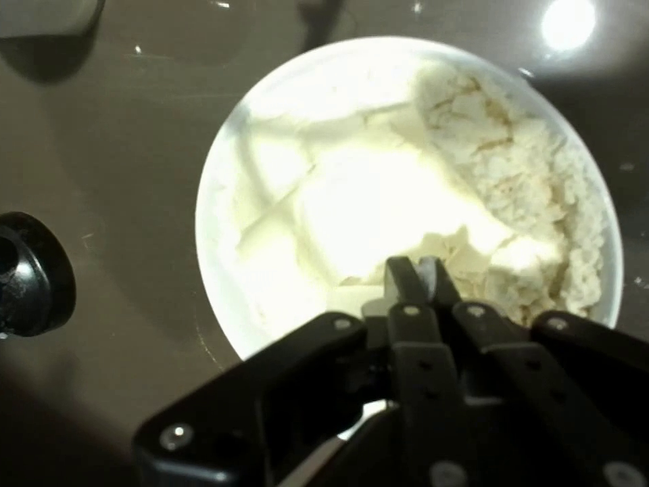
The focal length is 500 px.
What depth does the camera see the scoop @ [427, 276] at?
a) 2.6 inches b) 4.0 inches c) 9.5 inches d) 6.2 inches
d
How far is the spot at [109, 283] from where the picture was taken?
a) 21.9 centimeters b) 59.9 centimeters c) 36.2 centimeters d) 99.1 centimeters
c
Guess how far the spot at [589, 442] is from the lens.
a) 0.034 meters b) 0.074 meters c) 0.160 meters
b
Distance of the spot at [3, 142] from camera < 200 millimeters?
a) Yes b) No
b
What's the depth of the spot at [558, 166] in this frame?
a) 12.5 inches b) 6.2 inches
b
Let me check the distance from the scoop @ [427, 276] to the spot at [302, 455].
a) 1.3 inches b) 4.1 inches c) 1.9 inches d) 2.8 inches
d
